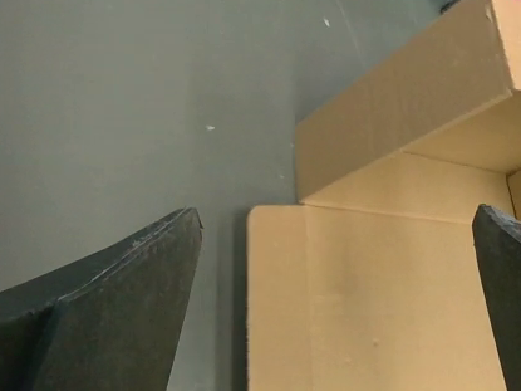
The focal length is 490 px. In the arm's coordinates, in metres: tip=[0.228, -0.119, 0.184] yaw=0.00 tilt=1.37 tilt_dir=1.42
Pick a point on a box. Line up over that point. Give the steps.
Box: pixel (359, 374)
Spot straight below the gripper: (162, 297)
Gap right in the image ≈ 0.140 m
Gap up in the image ≈ -0.037 m
Image right, in the arm's axes = (cos(yaw), sin(yaw)) = (cos(0.00), sin(0.00)) = (1.000, 0.000)
Image up, in the arm's axes = (-sin(yaw), cos(yaw)) = (0.000, 1.000)
Move = gap right × image right + gap up × image up = 0.140 × (1.000, 0.000) + (-0.037) × (0.000, 1.000) = (0.140, -0.037) m
Target = tip + move = (0.228, -0.119) + (0.140, -0.037) = (0.368, -0.156) m
Length of the move = √(0.140² + (-0.037)²) = 0.145 m
Lined up before the move (within 0.02 m)? 0.145 ≥ 0.02, so no
